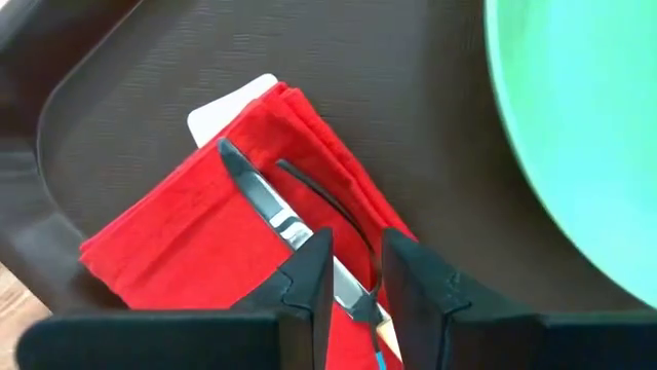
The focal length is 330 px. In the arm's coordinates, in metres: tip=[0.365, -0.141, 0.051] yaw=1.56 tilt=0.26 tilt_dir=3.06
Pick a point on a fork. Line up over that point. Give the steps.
Fork: at (319, 195)
Spot straight below the gripper: (352, 223)
Error right in the image ~ -0.014 m
Error up in the image ~ 0.013 m
Image right, in the arm's axes = (cos(yaw), sin(yaw)) = (cos(1.56), sin(1.56)) = (0.011, 1.000)
Image up, in the arm's axes = (-sin(yaw), cos(yaw)) = (-1.000, 0.011)
Move = error right * image right + error up * image up = -0.014 * (0.011, 1.000) + 0.013 * (-1.000, 0.011) = (-0.013, -0.014) m
Goal = tip + move = (0.365, -0.141) + (-0.013, -0.014) = (0.352, -0.155) m
Length of the move = sqrt((-0.013)**2 + (-0.014)**2) = 0.019 m
Lined up to begin with (within 0.02 m)? 0.019 < 0.02, so yes
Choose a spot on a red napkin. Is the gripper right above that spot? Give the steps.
Red napkin: at (196, 236)
Spot straight below the gripper: (352, 223)
Error right in the image ~ -0.070 m
Error up in the image ~ -0.007 m
Image right, in the arm's axes = (cos(yaw), sin(yaw)) = (cos(1.56), sin(1.56)) = (0.011, 1.000)
Image up, in the arm's axes = (-sin(yaw), cos(yaw)) = (-1.000, 0.011)
Move = error right * image right + error up * image up = -0.070 * (0.011, 1.000) + (-0.007) * (-1.000, 0.011) = (0.006, -0.070) m
Goal = tip + move = (0.365, -0.141) + (0.006, -0.070) = (0.371, -0.211) m
Length of the move = sqrt(0.006**2 + (-0.070)**2) = 0.070 m
Lined up (within 0.02 m)? 0.070 >= 0.02, so no
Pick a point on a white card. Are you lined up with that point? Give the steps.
White card: at (231, 103)
Spot straight below the gripper: (352, 223)
Error right in the image ~ -0.055 m
Error up in the image ~ 0.054 m
Image right, in the arm's axes = (cos(yaw), sin(yaw)) = (cos(1.56), sin(1.56)) = (0.011, 1.000)
Image up, in the arm's axes = (-sin(yaw), cos(yaw)) = (-1.000, 0.011)
Move = error right * image right + error up * image up = -0.055 * (0.011, 1.000) + 0.054 * (-1.000, 0.011) = (-0.055, -0.054) m
Goal = tip + move = (0.365, -0.141) + (-0.055, -0.054) = (0.310, -0.195) m
Length of the move = sqrt((-0.055)**2 + (-0.054)**2) = 0.077 m
Lined up (within 0.02 m)? 0.077 >= 0.02, so no
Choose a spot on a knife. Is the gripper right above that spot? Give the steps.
Knife: at (262, 195)
Spot straight below the gripper: (352, 223)
Error right in the image ~ -0.039 m
Error up in the image ~ 0.013 m
Image right, in the arm's axes = (cos(yaw), sin(yaw)) = (cos(1.56), sin(1.56)) = (0.011, 1.000)
Image up, in the arm's axes = (-sin(yaw), cos(yaw)) = (-1.000, 0.011)
Move = error right * image right + error up * image up = -0.039 * (0.011, 1.000) + 0.013 * (-1.000, 0.011) = (-0.013, -0.039) m
Goal = tip + move = (0.365, -0.141) + (-0.013, -0.039) = (0.352, -0.180) m
Length of the move = sqrt((-0.013)**2 + (-0.039)**2) = 0.041 m
Lined up (within 0.02 m)? 0.041 >= 0.02, so no
